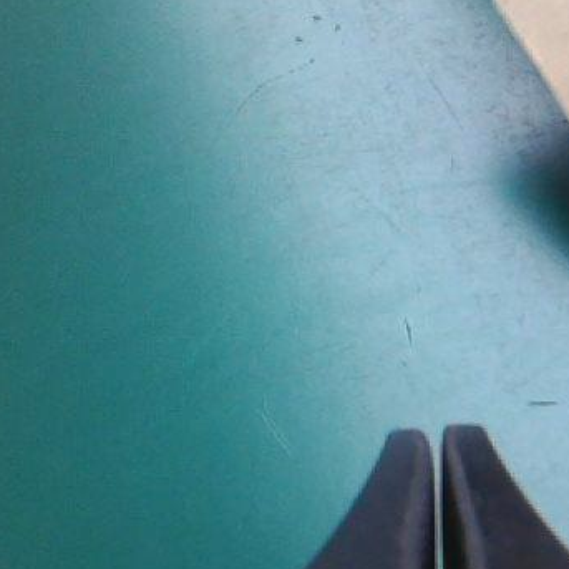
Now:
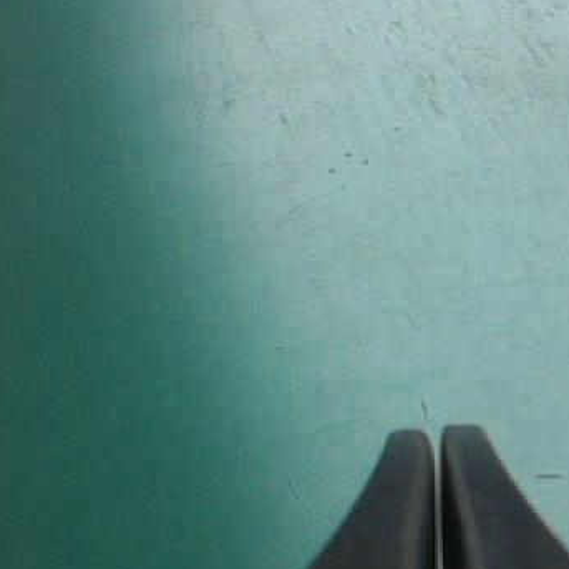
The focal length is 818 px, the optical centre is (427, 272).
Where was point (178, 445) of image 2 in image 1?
[143, 374]
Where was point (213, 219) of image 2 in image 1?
[164, 103]
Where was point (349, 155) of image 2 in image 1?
[317, 18]
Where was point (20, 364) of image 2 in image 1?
out of view
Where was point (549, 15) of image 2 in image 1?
out of view
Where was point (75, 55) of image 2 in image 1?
out of view
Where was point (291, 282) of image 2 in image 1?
[257, 181]
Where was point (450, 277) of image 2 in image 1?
[435, 173]
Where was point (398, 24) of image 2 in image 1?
out of view
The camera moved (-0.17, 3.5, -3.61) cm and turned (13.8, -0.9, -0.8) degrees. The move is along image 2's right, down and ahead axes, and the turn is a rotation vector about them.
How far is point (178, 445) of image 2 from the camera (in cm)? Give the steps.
Same point in image 1: (143, 374)
Lens distortion: small
With the camera's turn undone = (143, 374) rotated by (-13.8, 0.9, 0.8) degrees = (138, 579)
Disparity in y = 579 − 445 = 134 px
Pixels from centre = 579 − 272 = 307 px
Depth = (focal length × move down − pixels from centre × move ahead) / disparity = (818 × 3.5 − 307 × (-3.61)) / 134 = (2863 − (-1108.27)) / 134 = 3971.27 / 134 = 29.6 cm
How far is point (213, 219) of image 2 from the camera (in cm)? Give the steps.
Same point in image 1: (164, 103)
Lens distortion: small
With the camera's turn undone = (164, 103) rotated by (-13.8, 0.9, 0.8) degrees = (184, 299)
Disparity in y = 299 − 219 = 80 px
Pixels from centre = 299 − 272 = 27 px
Depth = (focal length × move down − pixels from centre × move ahead) / disparity = (818 × 3.5 − 27 × (-3.61)) / 80 = (2863 − (-97.47)) / 80 = 2960.47 / 80 = 37.0 cm
